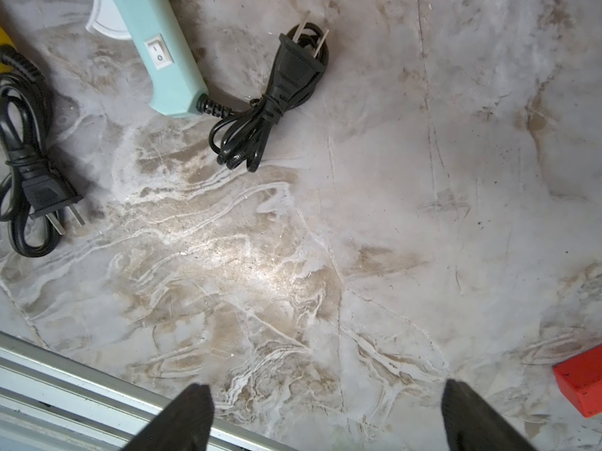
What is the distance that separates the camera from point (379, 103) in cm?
19.4

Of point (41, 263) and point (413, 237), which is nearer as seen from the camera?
point (413, 237)

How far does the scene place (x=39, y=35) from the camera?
0.660 feet

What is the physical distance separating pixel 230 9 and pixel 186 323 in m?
0.21

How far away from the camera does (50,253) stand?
0.784 feet

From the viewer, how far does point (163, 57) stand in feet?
0.57

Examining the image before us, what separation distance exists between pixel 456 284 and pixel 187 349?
0.23m

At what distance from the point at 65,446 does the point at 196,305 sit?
190mm

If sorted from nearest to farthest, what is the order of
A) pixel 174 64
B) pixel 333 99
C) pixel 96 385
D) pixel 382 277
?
pixel 174 64, pixel 333 99, pixel 382 277, pixel 96 385

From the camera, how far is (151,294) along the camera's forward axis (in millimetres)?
241

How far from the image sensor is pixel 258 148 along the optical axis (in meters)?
0.19

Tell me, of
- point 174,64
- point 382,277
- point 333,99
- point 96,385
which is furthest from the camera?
point 96,385

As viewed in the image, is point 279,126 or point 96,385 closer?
point 279,126

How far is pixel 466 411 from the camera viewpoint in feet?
0.25

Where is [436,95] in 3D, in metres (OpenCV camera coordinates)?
(0.092, -0.082, 0.190)

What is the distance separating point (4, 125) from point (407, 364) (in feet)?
1.06

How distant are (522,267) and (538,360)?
88mm

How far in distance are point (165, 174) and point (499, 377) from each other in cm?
31.6

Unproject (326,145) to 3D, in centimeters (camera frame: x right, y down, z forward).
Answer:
(1.9, -5.2, 20.3)

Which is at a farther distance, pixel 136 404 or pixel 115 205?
pixel 136 404

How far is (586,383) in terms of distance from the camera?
0.21 metres

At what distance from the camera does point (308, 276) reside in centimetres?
22.8

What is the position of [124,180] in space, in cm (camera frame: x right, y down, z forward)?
(-12.4, -3.0, 22.0)
